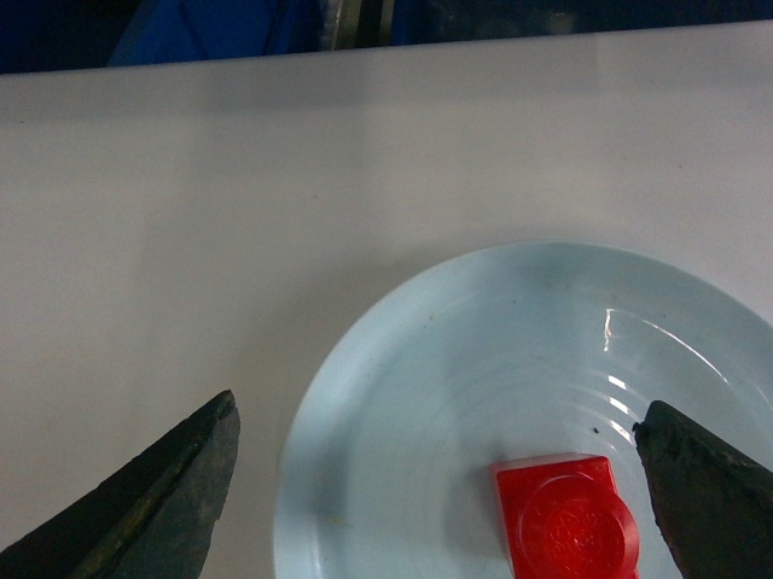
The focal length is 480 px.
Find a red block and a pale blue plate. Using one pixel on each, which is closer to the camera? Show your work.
Red block: at (570, 530), depth ≈ 10.8 cm
Pale blue plate: at (516, 350), depth ≈ 17.3 cm
Depths: 10.8 < 17.3
Closer to the camera: red block
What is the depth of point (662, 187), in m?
0.191
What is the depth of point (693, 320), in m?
0.164
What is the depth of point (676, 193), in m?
0.189
